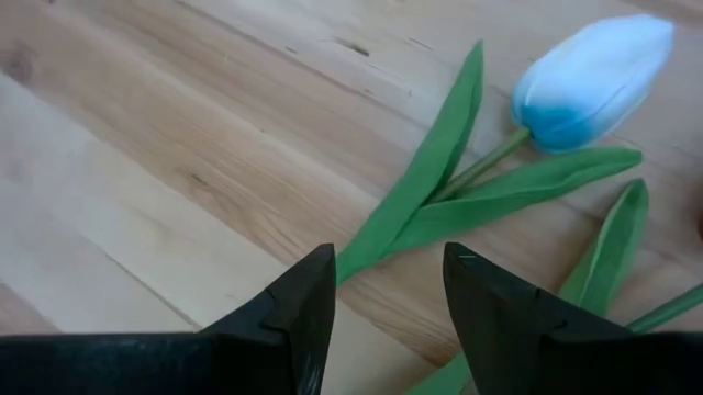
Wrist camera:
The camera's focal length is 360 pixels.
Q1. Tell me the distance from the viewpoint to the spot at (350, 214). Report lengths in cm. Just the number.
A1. 14

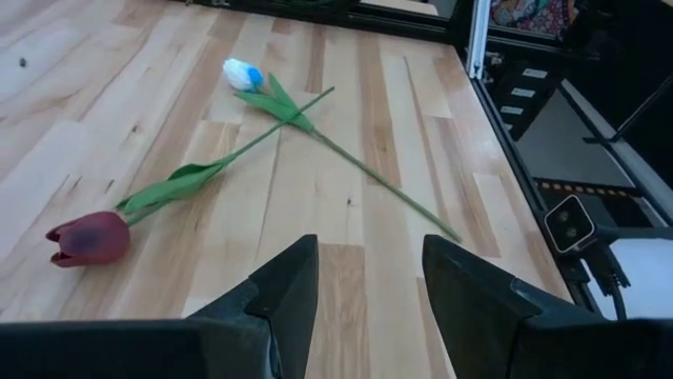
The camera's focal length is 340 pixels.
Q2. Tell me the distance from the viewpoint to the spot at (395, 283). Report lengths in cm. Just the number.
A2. 28

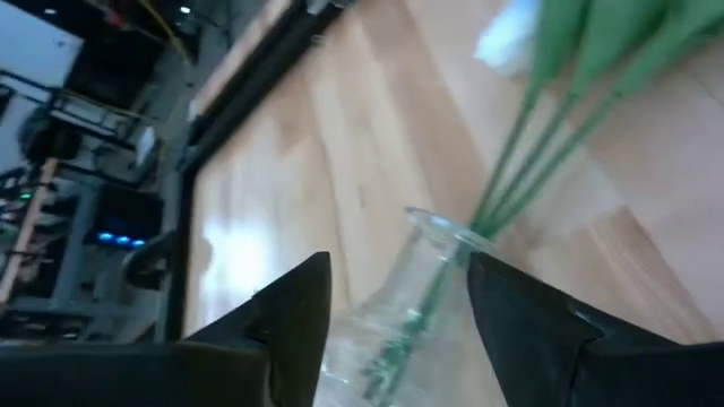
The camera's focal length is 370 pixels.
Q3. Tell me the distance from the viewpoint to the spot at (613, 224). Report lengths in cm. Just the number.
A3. 15

